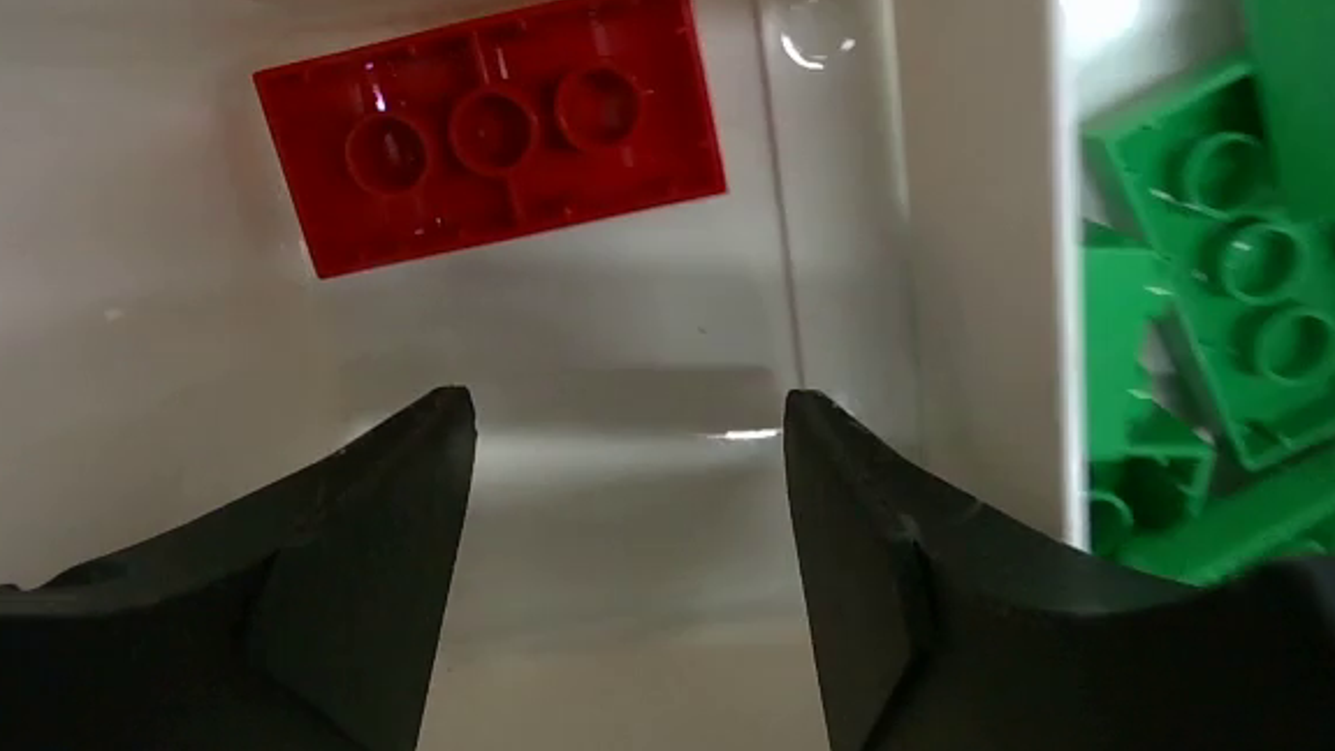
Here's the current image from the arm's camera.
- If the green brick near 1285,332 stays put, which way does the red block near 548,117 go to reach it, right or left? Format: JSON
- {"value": "right"}
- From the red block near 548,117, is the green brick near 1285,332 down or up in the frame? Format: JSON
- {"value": "down"}
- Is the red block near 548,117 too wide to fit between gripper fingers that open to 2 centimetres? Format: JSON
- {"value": true}
